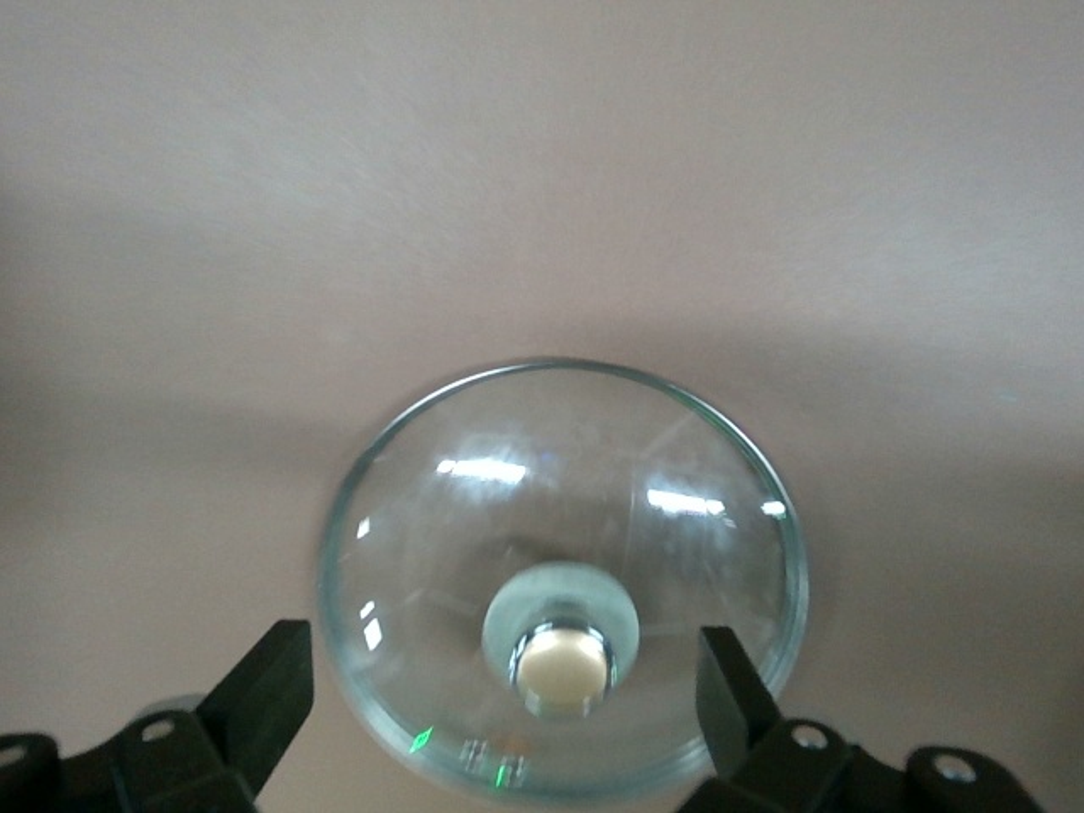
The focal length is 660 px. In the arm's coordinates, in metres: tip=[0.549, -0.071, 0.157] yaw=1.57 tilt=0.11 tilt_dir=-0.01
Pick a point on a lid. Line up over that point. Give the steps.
Lid: pixel (558, 490)
Spot straight below the gripper: (525, 482)
Offset right in the picture ≈ 0.015 m
Offset up in the picture ≈ -0.004 m
Picture right, in the arm's axes = (cos(yaw), sin(yaw)) = (cos(1.57), sin(1.57)) = (0.001, 1.000)
Picture up, in the arm's axes = (-sin(yaw), cos(yaw)) = (-1.000, 0.001)
Move = offset right × picture right + offset up × picture up = 0.015 × (0.001, 1.000) + (-0.004) × (-1.000, 0.001) = (0.004, 0.015) m
Target = tip + move = (0.549, -0.071) + (0.004, 0.015) = (0.553, -0.056) m
Length of the move = √(0.004² + 0.015²) = 0.016 m
Lined up already (within 0.02 m)? 0.016 < 0.02, so yes
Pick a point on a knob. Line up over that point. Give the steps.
Knob: pixel (561, 664)
Spot straight below the gripper: (525, 482)
Offset right in the picture ≈ 0.014 m
Offset up in the picture ≈ -0.063 m
Picture right, in the arm's axes = (cos(yaw), sin(yaw)) = (cos(1.57), sin(1.57)) = (0.001, 1.000)
Picture up, in the arm's axes = (-sin(yaw), cos(yaw)) = (-1.000, 0.001)
Move = offset right × picture right + offset up × picture up = 0.014 × (0.001, 1.000) + (-0.063) × (-1.000, 0.001) = (0.063, 0.014) m
Target = tip + move = (0.549, -0.071) + (0.063, 0.014) = (0.612, -0.057) m
Length of the move = √(0.063² + 0.014²) = 0.065 m
Lined up already (within 0.02 m)? 0.065 ≥ 0.02, so no
